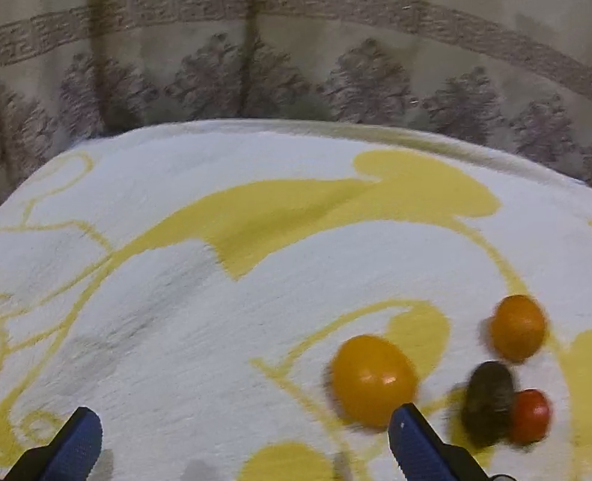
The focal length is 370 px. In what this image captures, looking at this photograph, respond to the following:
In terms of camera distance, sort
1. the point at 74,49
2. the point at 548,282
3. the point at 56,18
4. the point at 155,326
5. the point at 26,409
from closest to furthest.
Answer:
the point at 26,409, the point at 155,326, the point at 548,282, the point at 56,18, the point at 74,49

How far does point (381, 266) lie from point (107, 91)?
42.4cm

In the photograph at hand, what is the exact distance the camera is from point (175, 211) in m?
0.259

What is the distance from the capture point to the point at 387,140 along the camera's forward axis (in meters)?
0.424

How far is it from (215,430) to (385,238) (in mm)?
180

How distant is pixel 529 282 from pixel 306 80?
345 millimetres

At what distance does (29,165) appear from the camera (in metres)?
0.352

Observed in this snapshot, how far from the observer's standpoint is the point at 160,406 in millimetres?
145

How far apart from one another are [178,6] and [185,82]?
0.106 meters

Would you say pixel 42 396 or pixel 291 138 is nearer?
pixel 42 396

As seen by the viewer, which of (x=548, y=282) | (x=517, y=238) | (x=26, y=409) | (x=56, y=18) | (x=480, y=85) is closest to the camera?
(x=26, y=409)

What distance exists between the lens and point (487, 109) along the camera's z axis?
18.60 inches

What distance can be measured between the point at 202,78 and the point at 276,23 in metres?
0.123

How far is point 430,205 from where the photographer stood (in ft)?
1.019

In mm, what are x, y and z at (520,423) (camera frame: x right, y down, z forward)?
(115, 82, 141)

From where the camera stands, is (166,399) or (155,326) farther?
(155,326)

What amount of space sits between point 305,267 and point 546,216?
0.290 meters

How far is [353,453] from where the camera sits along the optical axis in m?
0.140

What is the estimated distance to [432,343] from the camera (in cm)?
19.6

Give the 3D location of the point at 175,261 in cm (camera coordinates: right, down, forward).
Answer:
(-7.3, 1.2, 21.5)

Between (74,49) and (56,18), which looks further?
(74,49)

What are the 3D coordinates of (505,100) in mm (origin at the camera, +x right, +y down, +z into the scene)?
(318, -221, 463)

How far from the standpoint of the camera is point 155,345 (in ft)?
0.562
